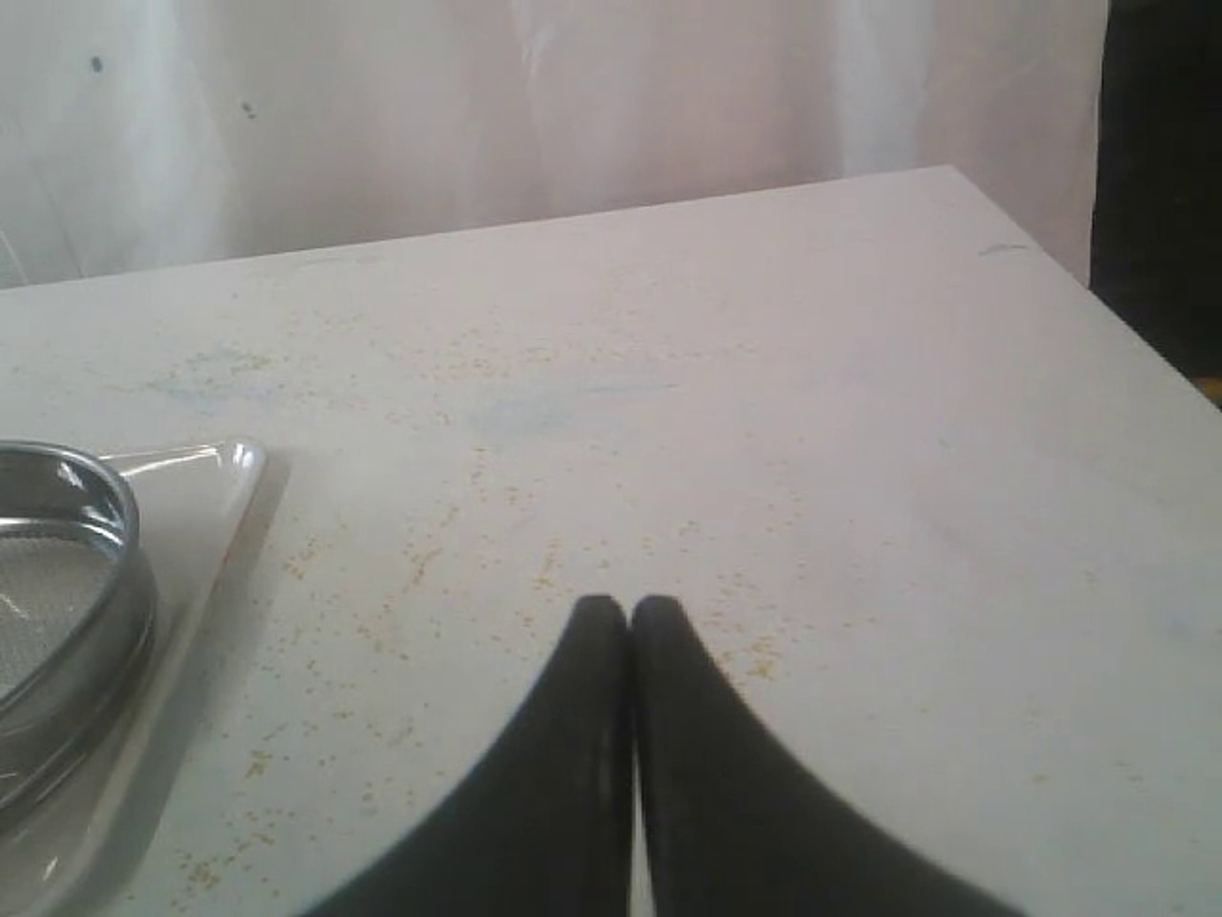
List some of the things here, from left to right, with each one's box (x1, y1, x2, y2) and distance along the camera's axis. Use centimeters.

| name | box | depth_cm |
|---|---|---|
| white translucent curtain | [0, 0, 1107, 287] | 71.6 |
| white plastic tray | [0, 439, 265, 917] | 44.3 |
| round metal pan | [0, 441, 157, 833] | 39.0 |

